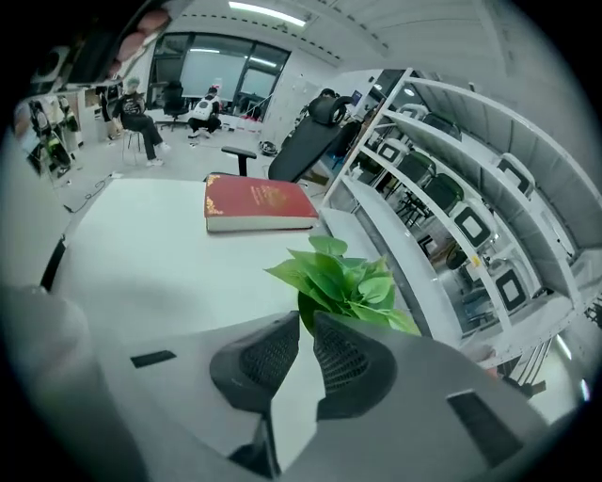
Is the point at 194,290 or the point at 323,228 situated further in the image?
the point at 323,228

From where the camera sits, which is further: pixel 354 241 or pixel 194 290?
pixel 354 241

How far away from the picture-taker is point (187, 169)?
5.131 feet

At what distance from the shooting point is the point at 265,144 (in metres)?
2.633

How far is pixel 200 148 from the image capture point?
77.92 inches

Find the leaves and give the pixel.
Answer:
[343,283]

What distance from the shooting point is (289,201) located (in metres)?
0.371

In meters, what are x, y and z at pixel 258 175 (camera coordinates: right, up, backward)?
(-0.702, 1.011, -2.037)

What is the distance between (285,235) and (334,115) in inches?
22.15

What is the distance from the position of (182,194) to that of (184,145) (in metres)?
2.938

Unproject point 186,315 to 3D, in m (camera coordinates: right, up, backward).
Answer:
(-0.176, -0.114, -0.163)

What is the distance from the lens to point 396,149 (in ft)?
3.446

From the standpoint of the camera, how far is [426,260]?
110.5cm

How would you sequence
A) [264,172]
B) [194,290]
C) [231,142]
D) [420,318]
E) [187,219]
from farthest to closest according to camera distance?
[231,142] → [264,172] → [420,318] → [187,219] → [194,290]

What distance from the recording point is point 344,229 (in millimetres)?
1714

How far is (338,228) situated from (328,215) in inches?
9.25

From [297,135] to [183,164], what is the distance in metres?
2.018

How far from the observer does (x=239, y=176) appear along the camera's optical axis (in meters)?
0.356
